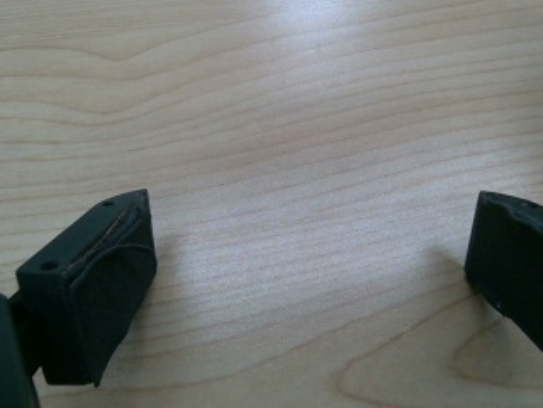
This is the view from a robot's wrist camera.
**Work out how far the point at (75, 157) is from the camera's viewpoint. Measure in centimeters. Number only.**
11.6

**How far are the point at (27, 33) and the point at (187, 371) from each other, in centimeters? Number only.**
13.8

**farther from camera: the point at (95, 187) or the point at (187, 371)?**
point at (95, 187)

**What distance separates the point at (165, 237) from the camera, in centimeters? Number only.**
10.5

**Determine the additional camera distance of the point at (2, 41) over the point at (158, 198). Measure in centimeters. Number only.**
2.9

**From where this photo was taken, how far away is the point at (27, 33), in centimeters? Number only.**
14.0

